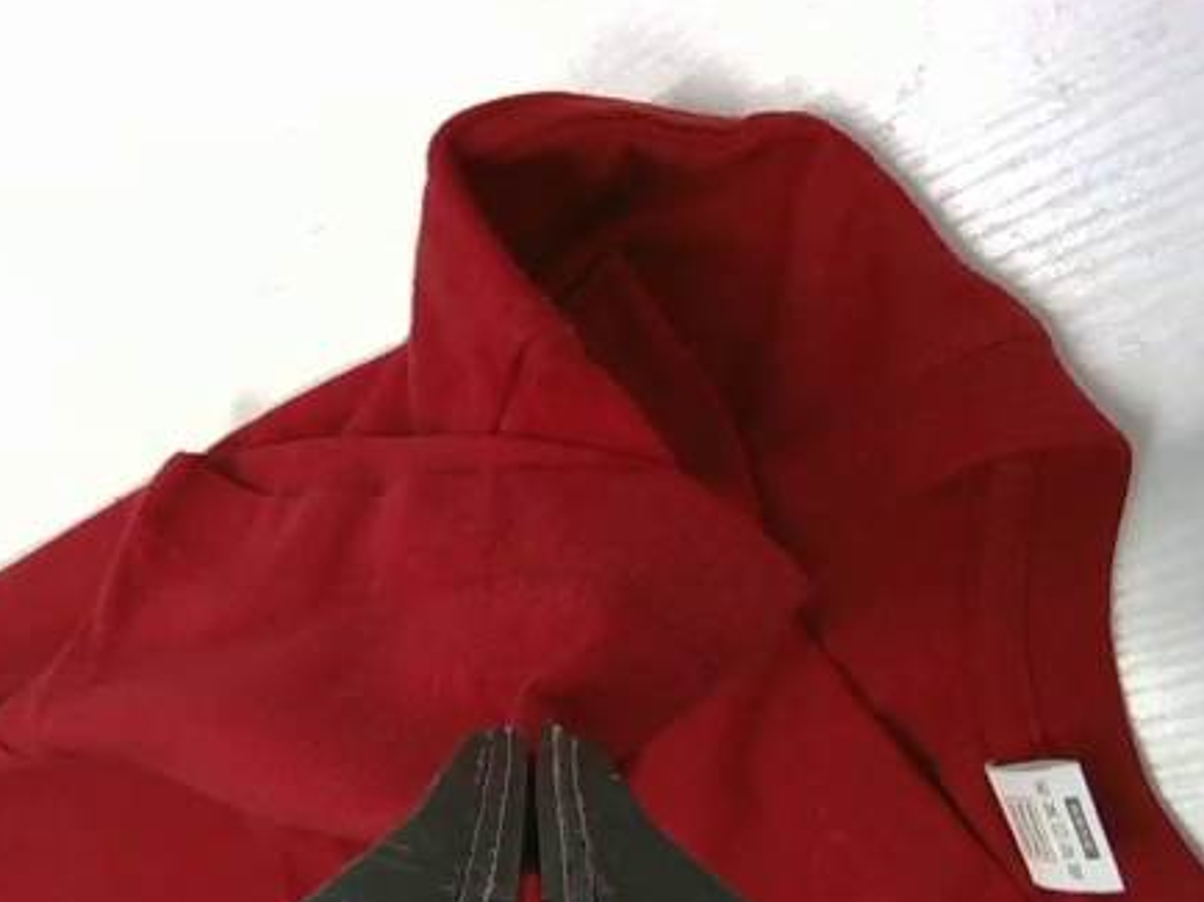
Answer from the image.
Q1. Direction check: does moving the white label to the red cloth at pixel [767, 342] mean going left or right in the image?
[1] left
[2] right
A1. 1

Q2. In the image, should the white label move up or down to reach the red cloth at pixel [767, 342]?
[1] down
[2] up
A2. 2

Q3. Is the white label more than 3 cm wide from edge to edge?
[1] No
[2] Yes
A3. 1

